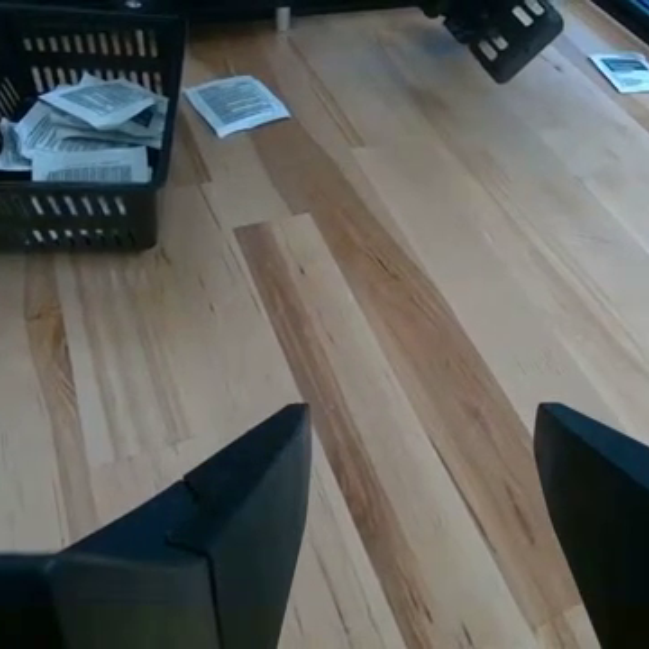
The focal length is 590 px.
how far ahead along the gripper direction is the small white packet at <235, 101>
31.3 cm
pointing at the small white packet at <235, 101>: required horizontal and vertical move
left: 10.6 cm, up: 5.8 cm
